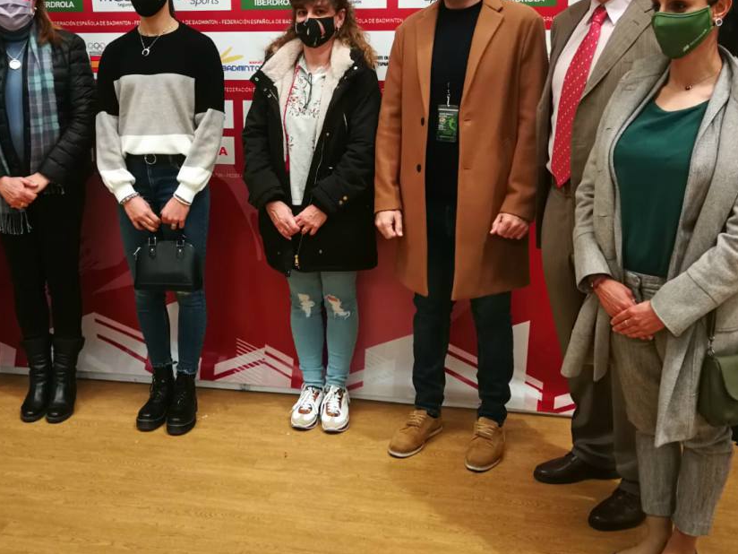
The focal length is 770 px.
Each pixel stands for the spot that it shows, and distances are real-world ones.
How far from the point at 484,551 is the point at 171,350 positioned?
1683mm

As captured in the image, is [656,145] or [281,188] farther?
[281,188]

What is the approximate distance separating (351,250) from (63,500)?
134 centimetres

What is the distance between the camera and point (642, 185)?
1986 mm

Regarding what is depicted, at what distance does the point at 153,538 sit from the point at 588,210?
64.6 inches

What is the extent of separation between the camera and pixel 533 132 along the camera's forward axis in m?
2.56

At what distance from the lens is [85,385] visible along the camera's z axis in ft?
11.6

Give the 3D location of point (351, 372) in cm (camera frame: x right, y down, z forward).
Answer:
(-8, 42, 344)

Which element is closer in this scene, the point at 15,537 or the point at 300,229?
the point at 15,537

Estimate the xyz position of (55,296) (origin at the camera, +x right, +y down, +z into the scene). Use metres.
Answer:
(-1.31, 0.08, 3.16)

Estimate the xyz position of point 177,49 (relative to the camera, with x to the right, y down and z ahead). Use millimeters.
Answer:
(-713, -847, 2799)

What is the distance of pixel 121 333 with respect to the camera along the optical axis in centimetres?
353

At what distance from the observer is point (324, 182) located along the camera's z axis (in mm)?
2806

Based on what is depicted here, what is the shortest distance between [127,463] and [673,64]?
7.35 ft

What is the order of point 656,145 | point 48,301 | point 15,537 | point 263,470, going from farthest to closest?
point 48,301 → point 263,470 → point 15,537 → point 656,145

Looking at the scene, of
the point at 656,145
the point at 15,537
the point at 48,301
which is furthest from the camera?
the point at 48,301

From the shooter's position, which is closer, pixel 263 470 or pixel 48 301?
pixel 263 470

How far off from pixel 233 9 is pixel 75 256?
122 cm

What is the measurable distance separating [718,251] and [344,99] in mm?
1416

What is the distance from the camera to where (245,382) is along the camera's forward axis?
11.5 ft

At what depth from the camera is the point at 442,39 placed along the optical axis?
2610 millimetres

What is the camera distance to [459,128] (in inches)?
103

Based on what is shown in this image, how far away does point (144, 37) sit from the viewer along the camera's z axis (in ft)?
9.32
